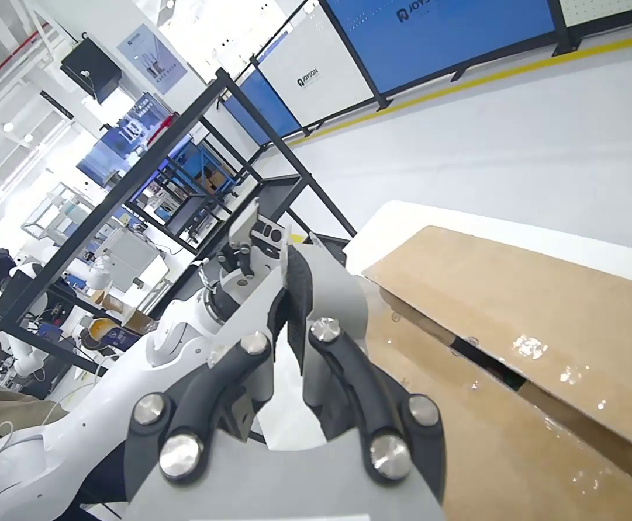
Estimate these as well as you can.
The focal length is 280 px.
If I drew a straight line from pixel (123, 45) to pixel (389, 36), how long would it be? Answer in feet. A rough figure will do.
10
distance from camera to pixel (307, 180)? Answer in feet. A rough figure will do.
3
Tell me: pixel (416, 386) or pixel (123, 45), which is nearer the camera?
pixel (416, 386)
